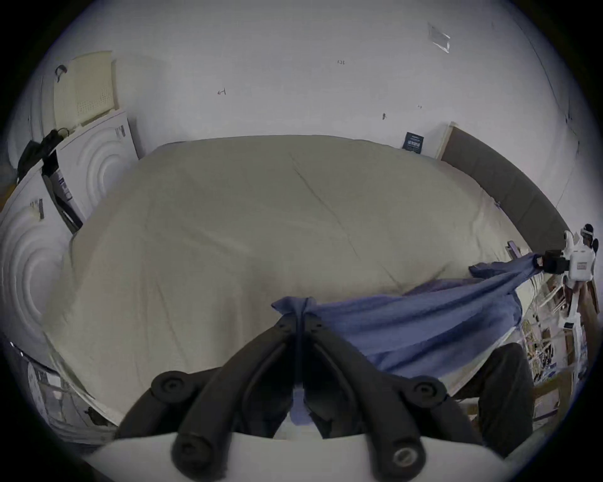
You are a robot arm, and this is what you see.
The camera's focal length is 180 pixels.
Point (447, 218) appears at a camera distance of 44.4 centimeters.
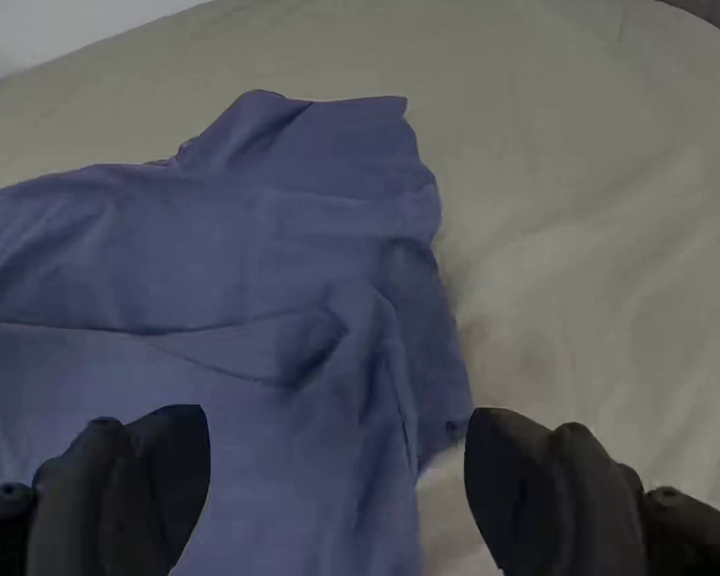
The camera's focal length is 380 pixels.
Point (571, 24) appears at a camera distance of 39.9 centimeters.
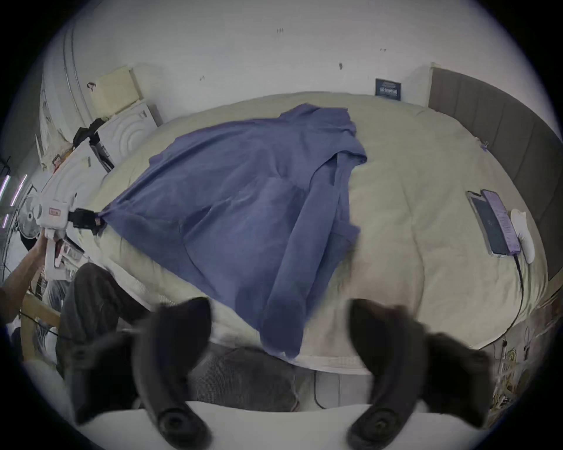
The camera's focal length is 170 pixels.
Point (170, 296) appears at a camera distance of 17.8 centimeters.
